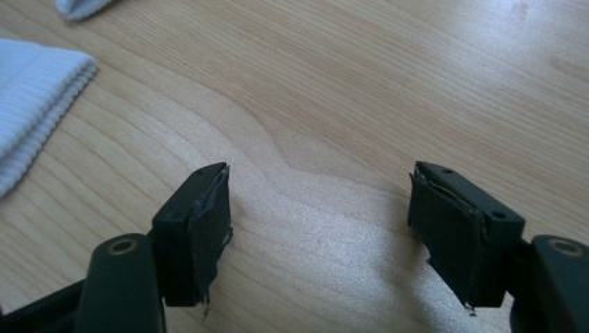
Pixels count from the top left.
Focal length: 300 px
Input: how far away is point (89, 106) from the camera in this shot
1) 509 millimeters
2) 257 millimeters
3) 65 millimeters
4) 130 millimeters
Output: 4) 130 millimeters
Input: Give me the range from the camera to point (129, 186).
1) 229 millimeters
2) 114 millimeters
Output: 2) 114 millimeters
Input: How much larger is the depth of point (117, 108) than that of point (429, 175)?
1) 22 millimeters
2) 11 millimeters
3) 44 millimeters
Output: 3) 44 millimeters
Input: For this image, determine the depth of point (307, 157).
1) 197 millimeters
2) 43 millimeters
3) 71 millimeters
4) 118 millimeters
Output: 4) 118 millimeters
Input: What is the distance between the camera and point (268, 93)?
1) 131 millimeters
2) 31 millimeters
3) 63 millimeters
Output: 1) 131 millimeters
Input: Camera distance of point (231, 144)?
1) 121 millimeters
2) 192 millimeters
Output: 1) 121 millimeters
